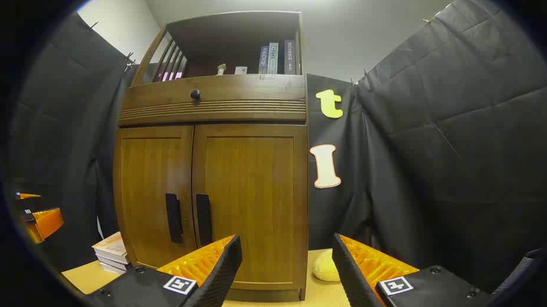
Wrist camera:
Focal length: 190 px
Between the spot at <176, 59> and the spot at <158, 166>, the nearer to the camera turns out to be the spot at <158, 166>.
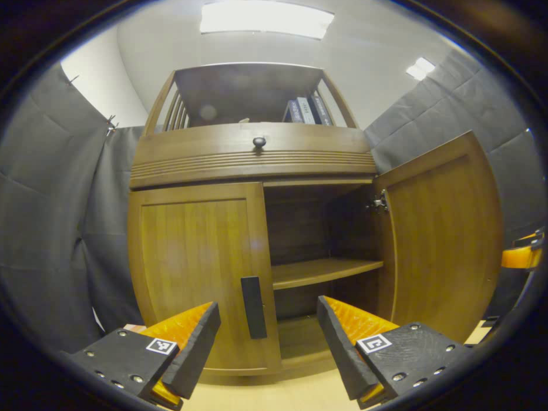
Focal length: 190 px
Between the spot at <315, 181> and the spot at <175, 263>, the nearer to the camera turns out to be the spot at <175, 263>.
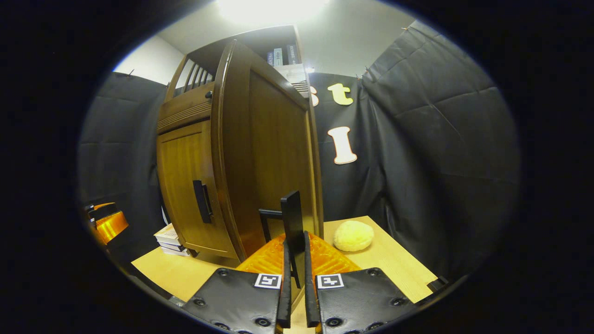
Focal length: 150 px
Between the spot at <361, 186> and the spot at <379, 220>, the nearer to the camera turns out to be the spot at <379, 220>.
